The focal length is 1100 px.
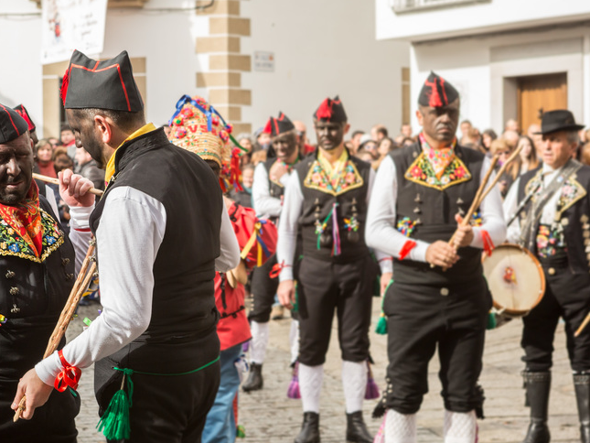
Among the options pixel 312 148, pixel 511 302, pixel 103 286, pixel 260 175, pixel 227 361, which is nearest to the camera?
pixel 103 286

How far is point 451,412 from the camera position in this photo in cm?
546

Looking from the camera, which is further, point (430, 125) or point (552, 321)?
point (552, 321)

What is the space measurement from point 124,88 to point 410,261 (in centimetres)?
232

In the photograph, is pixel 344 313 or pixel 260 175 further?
pixel 260 175

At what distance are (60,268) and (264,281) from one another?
509 cm

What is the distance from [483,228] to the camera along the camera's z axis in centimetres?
543

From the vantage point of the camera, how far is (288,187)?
24.3 feet

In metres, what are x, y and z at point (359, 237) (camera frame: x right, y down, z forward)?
(0.43, 0.11, 7.23)

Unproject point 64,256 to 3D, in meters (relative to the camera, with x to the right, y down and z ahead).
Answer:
(-0.86, 0.13, 4.06)

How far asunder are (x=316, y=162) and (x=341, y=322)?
1085 mm

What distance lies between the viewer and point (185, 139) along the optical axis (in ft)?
16.8

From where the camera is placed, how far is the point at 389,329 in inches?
219

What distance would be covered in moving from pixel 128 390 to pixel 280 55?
18048 millimetres

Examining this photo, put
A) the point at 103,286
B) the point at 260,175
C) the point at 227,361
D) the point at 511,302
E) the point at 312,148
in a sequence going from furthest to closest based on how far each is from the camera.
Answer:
the point at 312,148 > the point at 260,175 > the point at 511,302 > the point at 227,361 > the point at 103,286

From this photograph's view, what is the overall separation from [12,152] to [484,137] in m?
12.6

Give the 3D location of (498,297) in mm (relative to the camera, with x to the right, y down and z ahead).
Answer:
(1200, 448, 6563)

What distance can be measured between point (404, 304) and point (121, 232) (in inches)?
95.8

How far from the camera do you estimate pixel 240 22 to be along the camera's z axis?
20720 millimetres

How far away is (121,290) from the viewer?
3328mm

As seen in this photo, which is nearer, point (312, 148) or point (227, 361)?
point (227, 361)

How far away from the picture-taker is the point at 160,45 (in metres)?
20.6

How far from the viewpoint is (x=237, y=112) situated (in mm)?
20764
